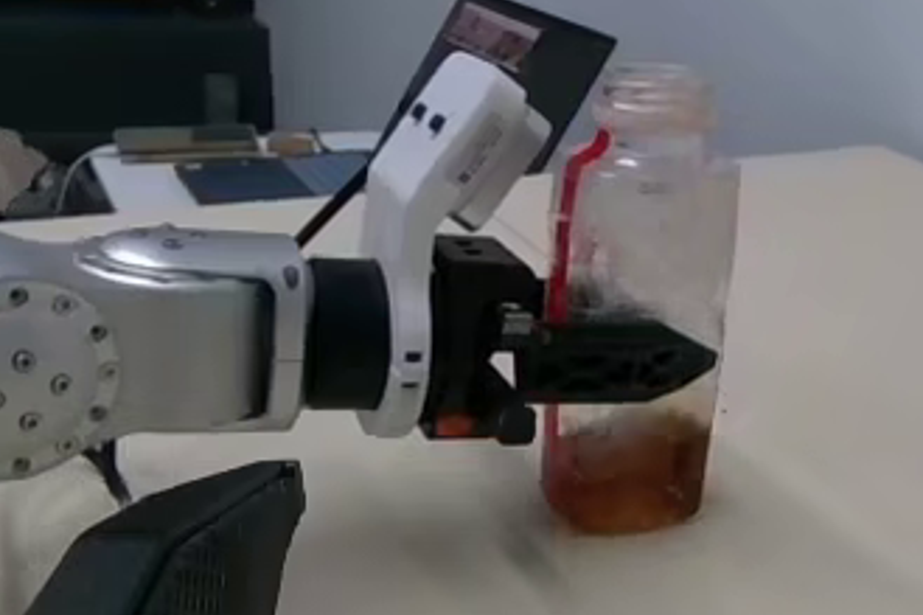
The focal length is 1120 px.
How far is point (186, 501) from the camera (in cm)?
8.8
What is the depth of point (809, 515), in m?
0.409
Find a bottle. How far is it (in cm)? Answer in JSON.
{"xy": [643, 200], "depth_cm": 33.2}
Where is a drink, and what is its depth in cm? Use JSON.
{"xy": [624, 475], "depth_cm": 37.8}
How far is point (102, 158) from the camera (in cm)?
105.2
